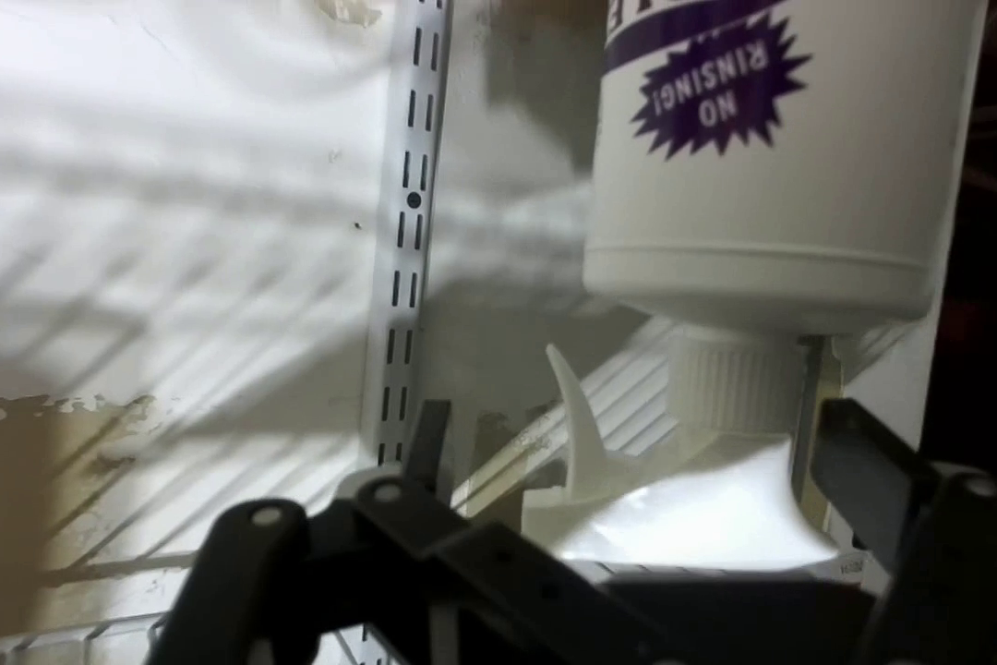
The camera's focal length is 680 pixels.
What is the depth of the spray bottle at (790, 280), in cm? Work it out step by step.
Real size ~ 7.2 cm
Edges: (586, 246), (929, 304)
Size in the image = sqrt((929 - 586)**2 + (304 - 246)**2) = 348 px
Distance from the camera = focal length * real size / size in the image = 680 * 7.2 / 348 = 14.1 cm
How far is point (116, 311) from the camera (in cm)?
30.9
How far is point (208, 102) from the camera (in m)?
0.32
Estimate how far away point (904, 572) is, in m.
0.09
